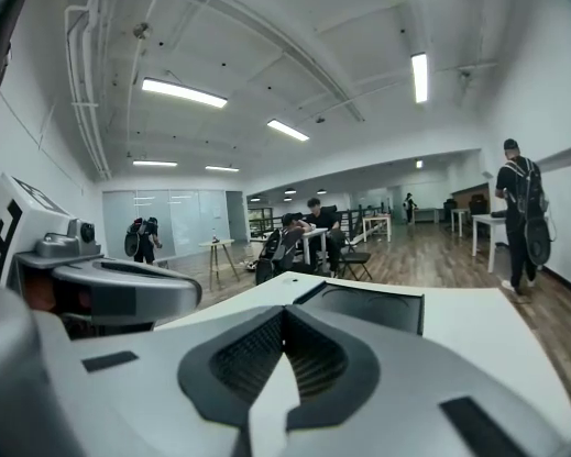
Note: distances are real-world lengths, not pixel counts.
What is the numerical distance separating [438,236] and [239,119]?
6183 mm

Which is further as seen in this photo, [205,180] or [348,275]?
[205,180]

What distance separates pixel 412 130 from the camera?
294.1 cm

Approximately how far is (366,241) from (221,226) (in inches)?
197.59

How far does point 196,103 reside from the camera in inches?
107.00

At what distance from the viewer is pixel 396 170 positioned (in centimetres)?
488.1

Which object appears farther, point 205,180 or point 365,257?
point 205,180

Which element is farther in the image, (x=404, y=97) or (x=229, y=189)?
(x=229, y=189)

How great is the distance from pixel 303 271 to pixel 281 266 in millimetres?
297

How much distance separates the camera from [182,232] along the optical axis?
16.458 ft

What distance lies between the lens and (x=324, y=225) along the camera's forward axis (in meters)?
2.71

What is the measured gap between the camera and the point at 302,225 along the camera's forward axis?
2.37 m

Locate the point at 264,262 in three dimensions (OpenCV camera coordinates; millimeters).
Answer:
(-255, 411, 2009)

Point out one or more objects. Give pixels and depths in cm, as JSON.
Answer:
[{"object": "black box", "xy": [370, 308], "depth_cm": 28.7}]

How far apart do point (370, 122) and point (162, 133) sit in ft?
17.88

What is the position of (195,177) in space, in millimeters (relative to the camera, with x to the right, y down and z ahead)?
(-3210, -1804, 5352)

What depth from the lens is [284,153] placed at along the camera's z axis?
207.98 inches

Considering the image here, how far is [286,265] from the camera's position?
203.6 cm
